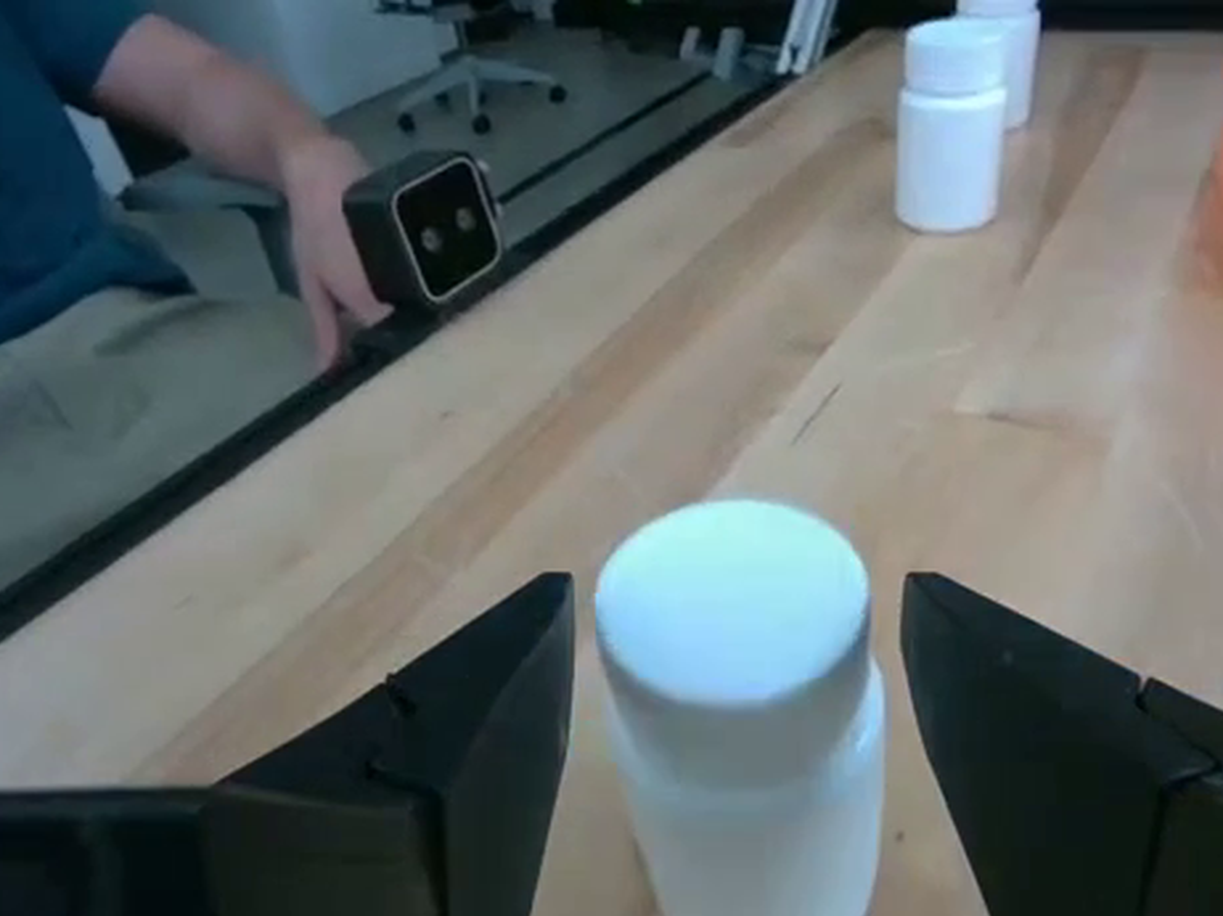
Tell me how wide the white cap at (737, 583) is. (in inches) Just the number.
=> 1.2
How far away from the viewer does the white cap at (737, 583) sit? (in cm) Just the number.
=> 10.8
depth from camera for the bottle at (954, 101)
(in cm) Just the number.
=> 30.8
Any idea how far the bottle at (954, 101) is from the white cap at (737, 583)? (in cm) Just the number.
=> 26.4
